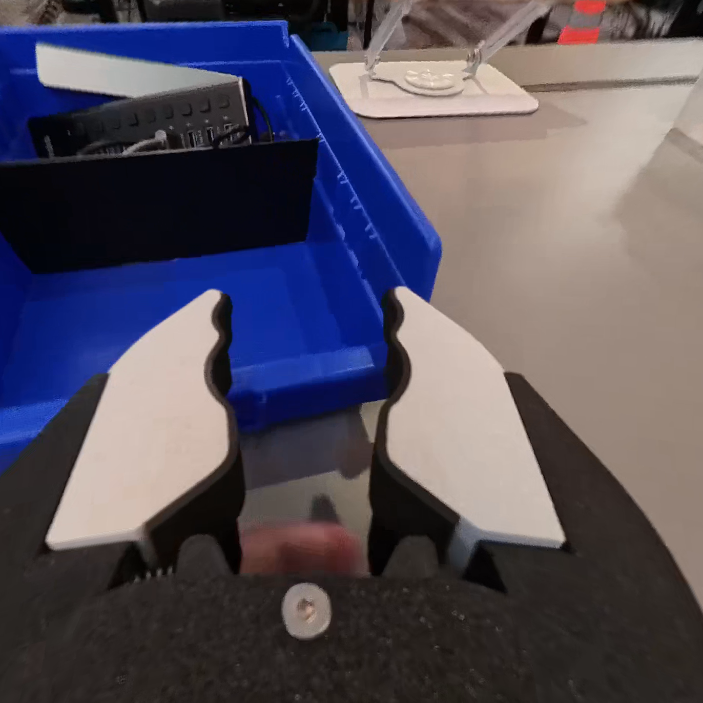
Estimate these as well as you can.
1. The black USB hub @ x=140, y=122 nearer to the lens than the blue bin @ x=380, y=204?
nope
